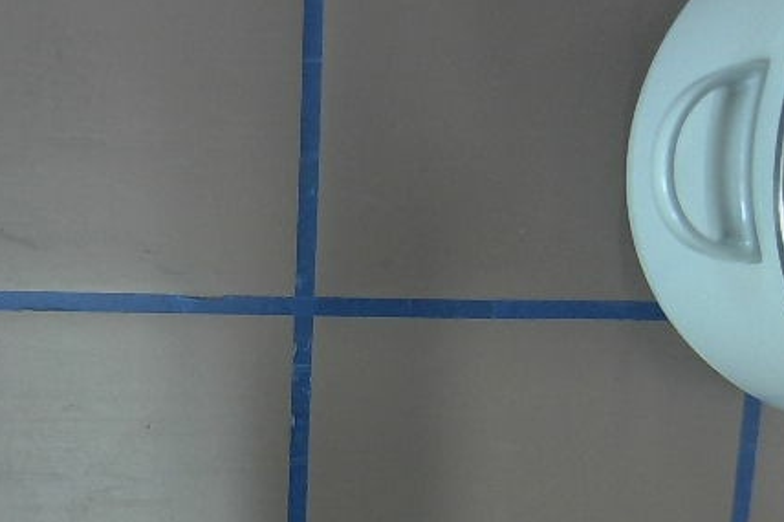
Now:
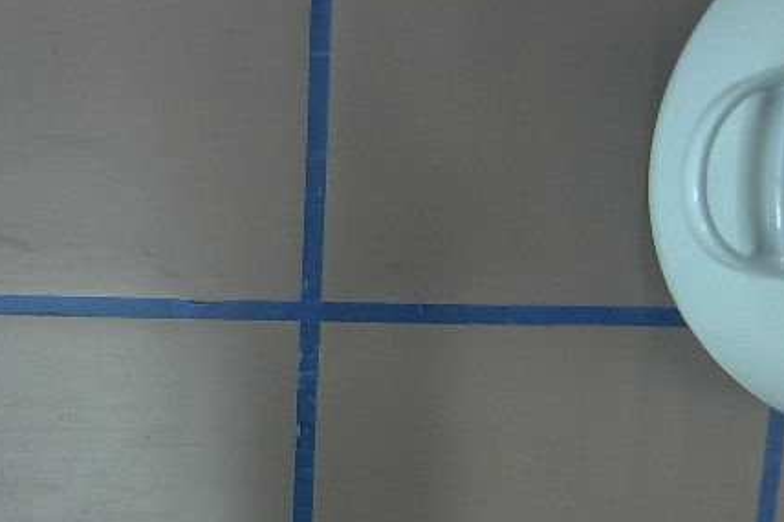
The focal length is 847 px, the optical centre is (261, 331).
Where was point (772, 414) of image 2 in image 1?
[746, 401]
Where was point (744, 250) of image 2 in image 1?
[712, 235]
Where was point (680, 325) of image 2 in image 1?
[659, 317]
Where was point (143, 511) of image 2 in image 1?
[145, 498]
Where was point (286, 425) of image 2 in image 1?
[282, 415]
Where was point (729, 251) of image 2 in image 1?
[698, 236]
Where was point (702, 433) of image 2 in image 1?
[681, 420]
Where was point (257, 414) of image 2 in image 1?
[253, 404]
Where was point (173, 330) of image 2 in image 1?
[172, 323]
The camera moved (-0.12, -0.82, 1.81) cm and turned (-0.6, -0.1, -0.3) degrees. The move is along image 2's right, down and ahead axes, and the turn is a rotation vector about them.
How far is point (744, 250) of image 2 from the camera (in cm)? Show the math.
Same point in image 1: (712, 235)
Lens distortion: small
Without the rotation = (712, 235) rotated by (0.6, 0.1, 0.3) degrees = (715, 228)
Parallax in x = 715 − 744 = -29 px
Pixels from centre = 715 − 261 = 454 px
Depth = (focal length × move right − pixels from centre × move ahead) / parallax = (847 × (-0.12) − 454 × 1.81) / (-29) = (-101.64 − 821.74) / (-29) = -923.38 / (-29) = 31.8 cm
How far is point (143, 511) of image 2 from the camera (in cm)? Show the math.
Same point in image 1: (145, 498)
Lens distortion: small
Without the rotation = (145, 498) rotated by (0.6, 0.1, 0.3) degrees = (146, 488)
Parallax in y = 488 − 511 = -23 px
Pixels from centre = 488 − 331 = 157 px
Depth = (focal length × move down − pixels from centre × move ahead) / parallax = (847 × (-0.82) − 157 × 1.81) / (-23) = (-694.54 − 284.17) / (-23) = -978.71 / (-23) = 42.6 cm
